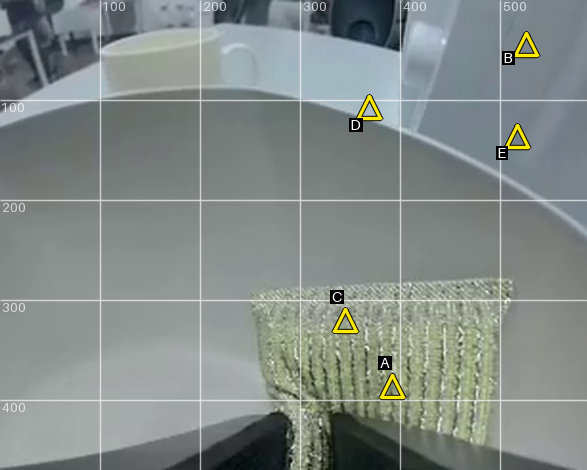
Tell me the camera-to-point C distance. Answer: 0.108 m
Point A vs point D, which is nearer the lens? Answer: Point A
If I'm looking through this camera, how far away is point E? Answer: 0.116 m
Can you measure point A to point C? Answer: 0.032 m
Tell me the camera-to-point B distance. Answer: 0.091 m
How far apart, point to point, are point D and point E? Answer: 0.233 m
